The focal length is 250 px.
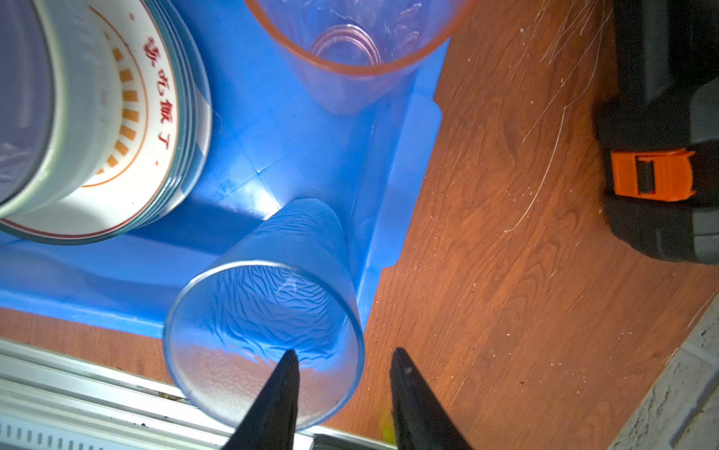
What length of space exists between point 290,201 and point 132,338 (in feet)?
0.733

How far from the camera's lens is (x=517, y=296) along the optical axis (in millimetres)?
268

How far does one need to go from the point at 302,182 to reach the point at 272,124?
0.053 m

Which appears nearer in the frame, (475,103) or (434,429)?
(434,429)

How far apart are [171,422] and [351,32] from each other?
1.388ft

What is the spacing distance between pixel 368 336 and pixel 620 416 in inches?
13.08

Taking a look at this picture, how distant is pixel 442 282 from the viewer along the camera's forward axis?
0.262m

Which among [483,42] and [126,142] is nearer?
[126,142]

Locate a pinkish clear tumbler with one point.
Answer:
(350, 42)

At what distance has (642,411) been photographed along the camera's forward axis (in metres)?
0.308

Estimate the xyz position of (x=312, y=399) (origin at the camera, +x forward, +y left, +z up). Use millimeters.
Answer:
(115, 14, -77)

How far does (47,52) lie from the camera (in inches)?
4.44

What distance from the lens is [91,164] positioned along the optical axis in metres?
0.151

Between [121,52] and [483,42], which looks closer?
[121,52]

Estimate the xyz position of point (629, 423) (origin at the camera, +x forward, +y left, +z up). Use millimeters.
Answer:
(312, -353, -236)

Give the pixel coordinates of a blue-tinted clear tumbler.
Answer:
(264, 311)

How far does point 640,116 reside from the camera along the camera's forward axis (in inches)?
7.28

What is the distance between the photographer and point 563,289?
26.7 cm

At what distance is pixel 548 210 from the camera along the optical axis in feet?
0.811
